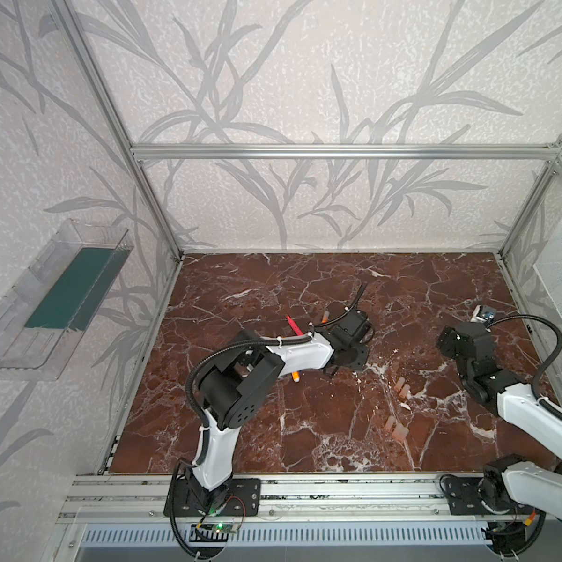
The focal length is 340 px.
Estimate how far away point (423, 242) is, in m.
1.27
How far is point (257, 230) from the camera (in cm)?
121.3
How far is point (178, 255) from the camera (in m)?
1.25
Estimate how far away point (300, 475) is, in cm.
79.0
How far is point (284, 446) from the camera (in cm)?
82.4
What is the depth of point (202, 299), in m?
1.11
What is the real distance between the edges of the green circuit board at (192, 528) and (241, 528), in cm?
10.0
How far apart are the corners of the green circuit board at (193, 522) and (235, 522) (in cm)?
8.5
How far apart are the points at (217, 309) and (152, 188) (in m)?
0.42
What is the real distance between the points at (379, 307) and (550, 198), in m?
0.62
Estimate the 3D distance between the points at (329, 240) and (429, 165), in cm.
42.1
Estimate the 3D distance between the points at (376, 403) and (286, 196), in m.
0.68
